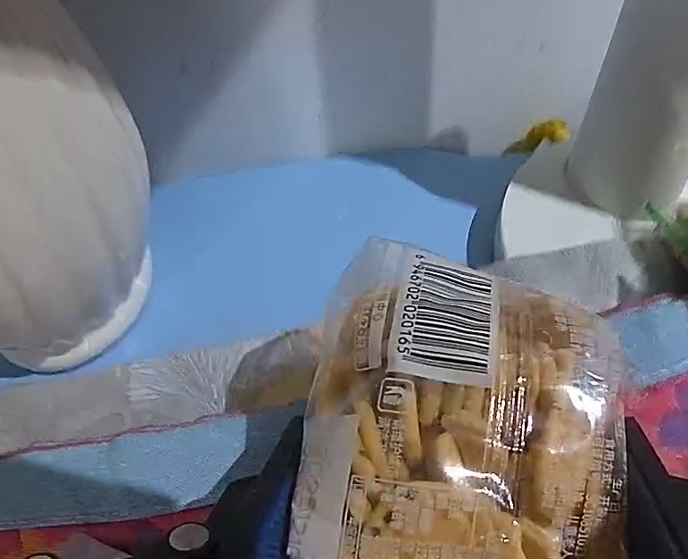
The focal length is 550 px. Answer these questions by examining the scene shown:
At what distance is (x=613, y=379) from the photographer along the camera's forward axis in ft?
0.34

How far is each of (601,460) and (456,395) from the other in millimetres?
31

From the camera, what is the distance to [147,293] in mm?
199

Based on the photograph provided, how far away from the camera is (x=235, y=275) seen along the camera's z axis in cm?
20.3

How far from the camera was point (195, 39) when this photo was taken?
0.646 feet

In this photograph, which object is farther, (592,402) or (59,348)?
(59,348)

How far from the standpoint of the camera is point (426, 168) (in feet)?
0.80

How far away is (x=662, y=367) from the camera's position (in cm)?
13.3

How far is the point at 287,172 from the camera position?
244 mm

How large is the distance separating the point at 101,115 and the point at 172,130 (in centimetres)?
8.5

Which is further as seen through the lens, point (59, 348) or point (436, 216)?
point (436, 216)

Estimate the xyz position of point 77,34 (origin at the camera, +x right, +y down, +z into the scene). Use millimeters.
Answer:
(-82, -71, 138)

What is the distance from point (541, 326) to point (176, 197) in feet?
0.59

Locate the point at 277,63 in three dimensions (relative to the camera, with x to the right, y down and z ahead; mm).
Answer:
(-30, -87, 212)

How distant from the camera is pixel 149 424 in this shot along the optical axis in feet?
0.49

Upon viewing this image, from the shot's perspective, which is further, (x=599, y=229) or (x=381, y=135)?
(x=381, y=135)

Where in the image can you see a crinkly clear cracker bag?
(452, 442)

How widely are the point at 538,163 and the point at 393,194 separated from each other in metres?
0.06
